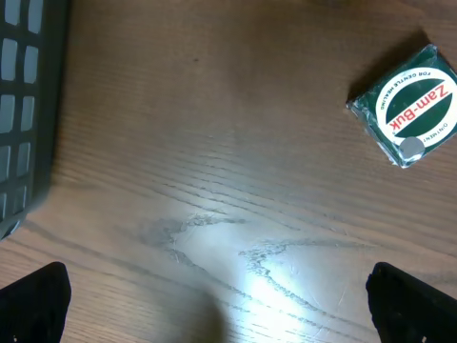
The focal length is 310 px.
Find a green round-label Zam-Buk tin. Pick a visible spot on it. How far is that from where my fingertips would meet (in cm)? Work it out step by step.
Where the fingertips would meet: at (212, 281), depth ≈ 9.5 cm
Green round-label Zam-Buk tin: at (419, 106), depth ≈ 21.5 cm
Ahead = object depth − fingertip depth = 21.5 − 9.5 = 12.0 cm
Right of the fingertips ≈ 14.4 cm
Down from the fingertips ≈ -8.0 cm
Distance = √(ahead² + right² + down²) = √(12.0² + 14.4² + (-8.0)²) = 20.4 cm
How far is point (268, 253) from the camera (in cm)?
27.9
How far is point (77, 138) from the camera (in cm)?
29.0
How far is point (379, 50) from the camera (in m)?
0.237
